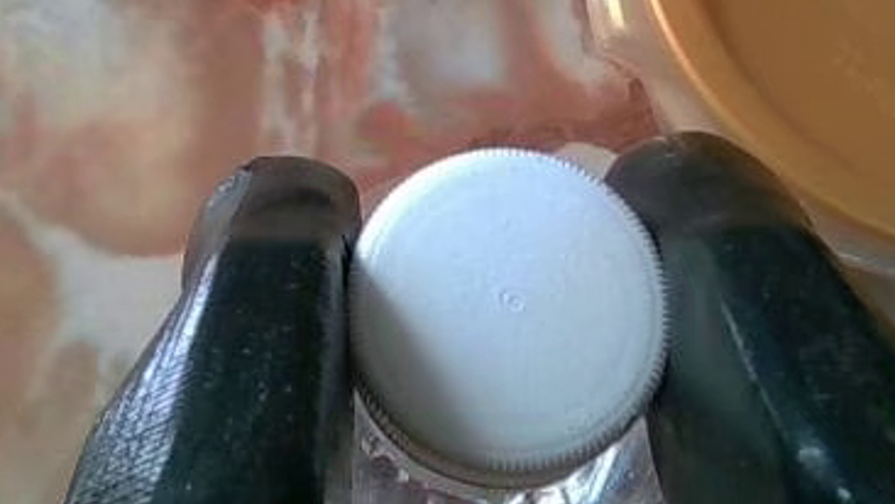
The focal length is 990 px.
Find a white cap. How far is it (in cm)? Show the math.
Position in the image: (509, 338)
Endpoints: (508, 150), (508, 485)
Span in pixels = 485 - 150 = 335 px
Physical span ≈ 2.8 cm
Distance = focal length × physical span / span in pixels = 990 × 2.8 / 335 = 8.3 cm
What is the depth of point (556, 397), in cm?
7.6
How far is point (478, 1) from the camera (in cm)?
25.4
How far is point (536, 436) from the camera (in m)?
0.075
